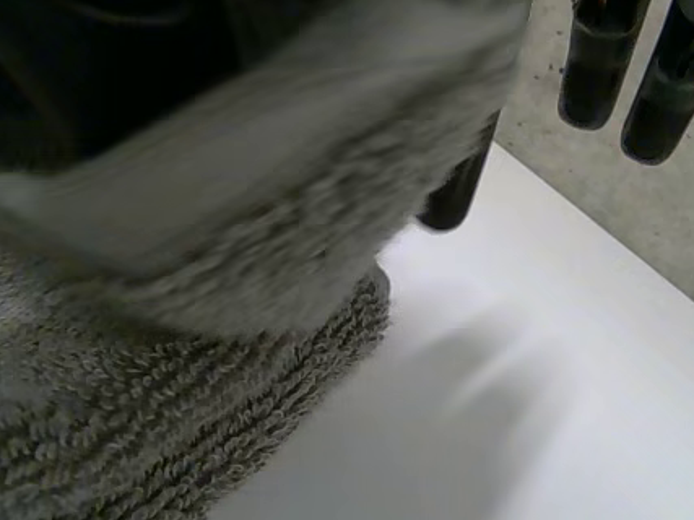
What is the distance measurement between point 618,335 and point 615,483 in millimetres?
120

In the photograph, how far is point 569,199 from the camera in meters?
0.521

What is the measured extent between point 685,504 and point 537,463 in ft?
0.292

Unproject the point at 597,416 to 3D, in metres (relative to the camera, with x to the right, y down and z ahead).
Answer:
(0.133, 0.083, 0.326)

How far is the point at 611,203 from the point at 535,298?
0.547 feet

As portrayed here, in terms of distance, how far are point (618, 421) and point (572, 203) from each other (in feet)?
0.776

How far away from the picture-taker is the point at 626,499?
0.291 metres

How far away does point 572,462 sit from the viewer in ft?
0.970

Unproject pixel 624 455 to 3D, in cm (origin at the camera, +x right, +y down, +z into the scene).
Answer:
(14.2, 10.0, 31.2)

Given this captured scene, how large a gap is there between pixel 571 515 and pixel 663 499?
0.066 m

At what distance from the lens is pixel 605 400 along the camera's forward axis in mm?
339

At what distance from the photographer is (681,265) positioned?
0.480 metres

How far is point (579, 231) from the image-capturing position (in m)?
0.479

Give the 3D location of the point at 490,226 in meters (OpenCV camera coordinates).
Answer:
(0.096, -0.022, 0.428)

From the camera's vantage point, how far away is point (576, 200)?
518mm

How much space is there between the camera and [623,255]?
48.0 centimetres

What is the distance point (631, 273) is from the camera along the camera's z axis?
464 mm
